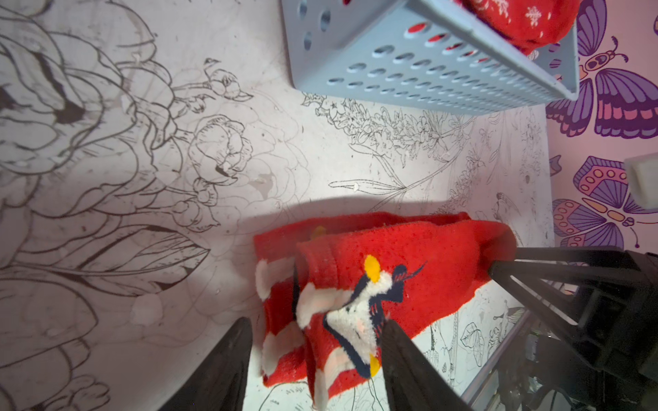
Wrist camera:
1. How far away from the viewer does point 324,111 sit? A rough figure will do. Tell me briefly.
15cm or so.
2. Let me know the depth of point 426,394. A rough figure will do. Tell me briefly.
About 6cm.
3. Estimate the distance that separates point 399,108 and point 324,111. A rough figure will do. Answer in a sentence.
I'd say 8cm.
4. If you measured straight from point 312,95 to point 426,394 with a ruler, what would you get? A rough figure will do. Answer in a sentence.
The distance is about 14cm.
